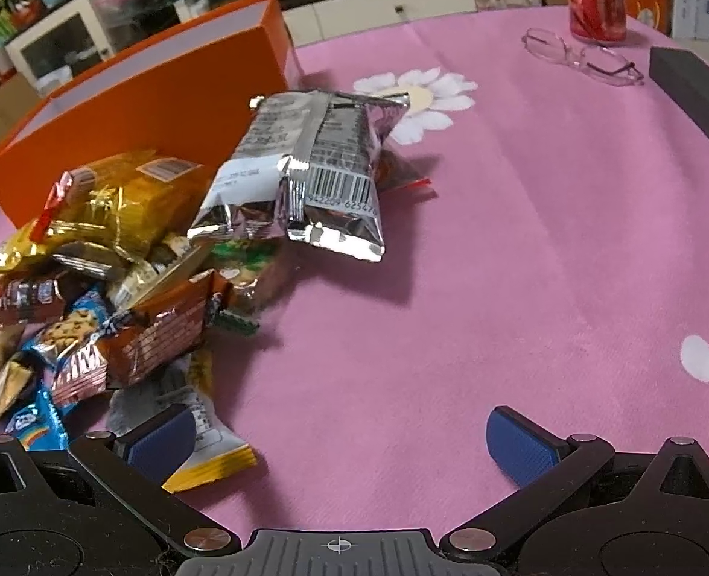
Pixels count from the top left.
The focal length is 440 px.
[request] The spot at pixel <559, 311>: less than 0.12 m from camera? Write 1 for yes and 0 for no.
[reply] 0
[request] The spot at pixel <390, 74>: less than 0.8 m from camera? Write 1 for yes and 0 for no.
[reply] 1
[request] The spot at pixel <45, 277>: less than 0.4 m from camera? Write 1 for yes and 0 for no.
[reply] 1
